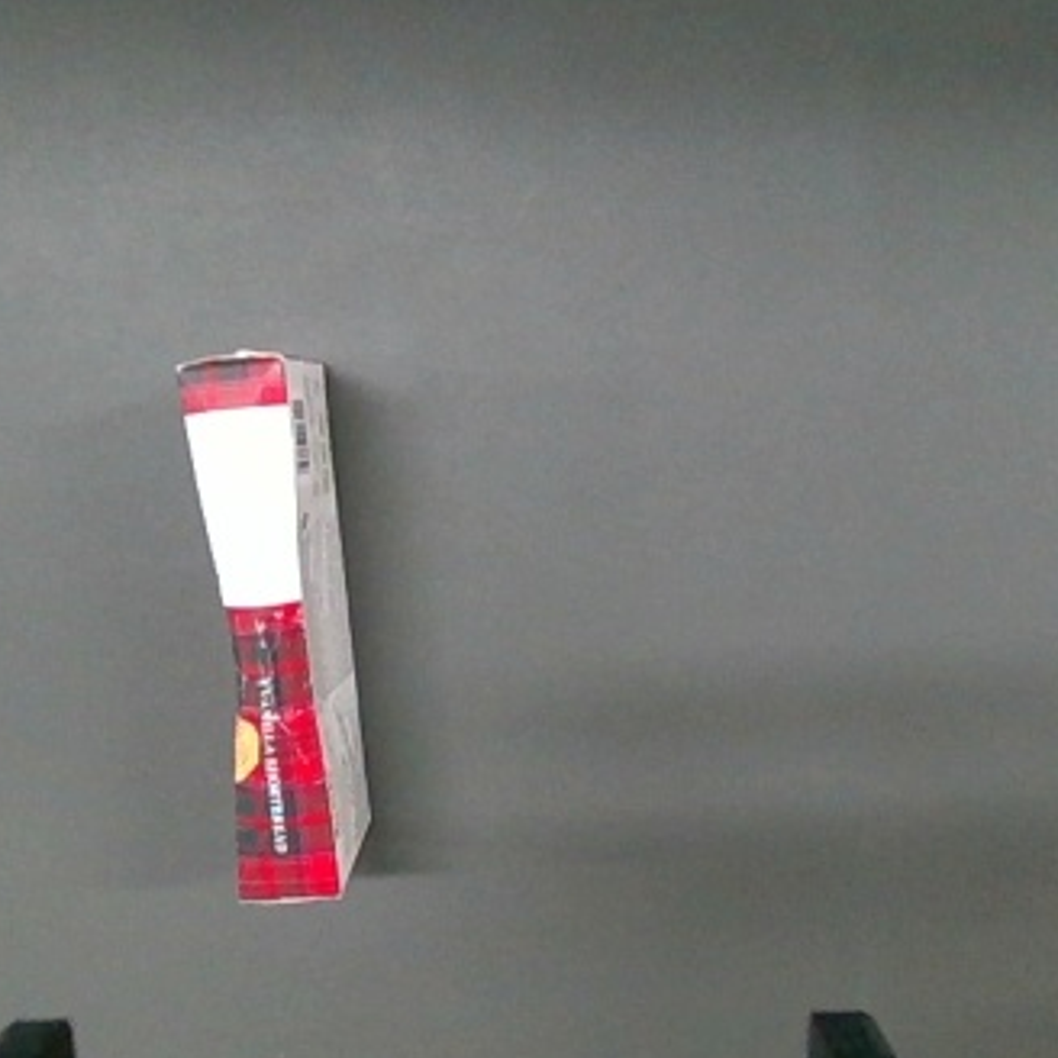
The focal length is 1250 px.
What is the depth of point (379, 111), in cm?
50.5
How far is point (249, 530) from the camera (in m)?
0.450
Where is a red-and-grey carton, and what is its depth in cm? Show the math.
Position in the image: (279, 630)
Edge pixels: (248, 351), (309, 900)
Apparent span = √((309 − 248)² + (900 − 351)²) = 552 px
Real span ≈ 21.0 cm
Depth = focal length × real span ÷ apparent span = 1250 × 21.0 ÷ 552 = 47.6 cm
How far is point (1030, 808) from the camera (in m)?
0.559
